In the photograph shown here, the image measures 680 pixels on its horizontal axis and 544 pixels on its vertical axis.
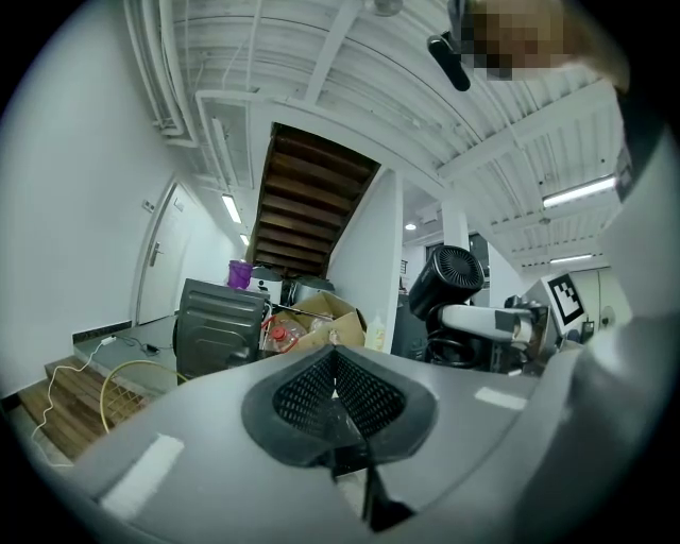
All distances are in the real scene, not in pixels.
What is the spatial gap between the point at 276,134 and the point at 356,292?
6.793ft

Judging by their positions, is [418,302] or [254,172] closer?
[418,302]

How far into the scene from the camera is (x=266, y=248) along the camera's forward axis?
2.554 m

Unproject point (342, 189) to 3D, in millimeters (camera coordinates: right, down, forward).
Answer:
(58, -1066, 1989)

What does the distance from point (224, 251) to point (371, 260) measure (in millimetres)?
4252

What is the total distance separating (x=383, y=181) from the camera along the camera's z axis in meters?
1.886

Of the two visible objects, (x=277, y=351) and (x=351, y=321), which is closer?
(x=277, y=351)

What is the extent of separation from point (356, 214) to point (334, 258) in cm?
96.0

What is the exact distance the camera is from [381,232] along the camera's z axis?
171.0 centimetres

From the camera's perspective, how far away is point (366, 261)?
188.6cm

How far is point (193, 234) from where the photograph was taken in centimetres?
235.1

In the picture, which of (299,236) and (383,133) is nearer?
(383,133)

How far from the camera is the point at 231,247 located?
14.284 feet

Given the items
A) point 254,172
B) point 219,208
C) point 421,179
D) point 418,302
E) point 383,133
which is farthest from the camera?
point 219,208

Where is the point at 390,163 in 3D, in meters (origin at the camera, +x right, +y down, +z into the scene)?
(0.584, -1.200, 1.552)

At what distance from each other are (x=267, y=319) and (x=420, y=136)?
2.274 m

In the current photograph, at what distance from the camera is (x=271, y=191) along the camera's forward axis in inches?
76.14

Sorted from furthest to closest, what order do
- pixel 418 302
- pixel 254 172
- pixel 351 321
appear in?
pixel 254 172 > pixel 351 321 > pixel 418 302

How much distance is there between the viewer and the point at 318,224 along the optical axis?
7.935 ft

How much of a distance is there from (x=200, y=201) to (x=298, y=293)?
8.707ft

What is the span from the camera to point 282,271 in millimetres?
2863

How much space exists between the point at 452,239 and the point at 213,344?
2.529 meters

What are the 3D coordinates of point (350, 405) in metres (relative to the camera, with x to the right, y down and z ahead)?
(0.008, 0.091, 0.088)
